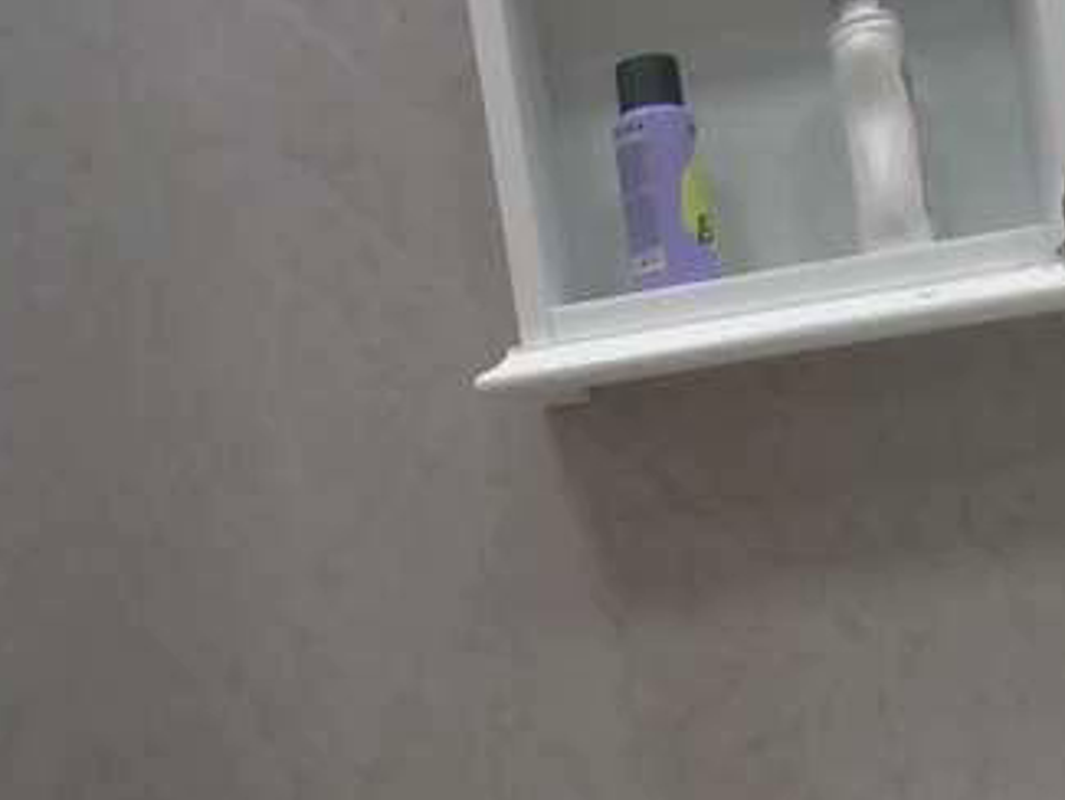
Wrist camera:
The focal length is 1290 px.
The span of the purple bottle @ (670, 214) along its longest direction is 4.5 in.
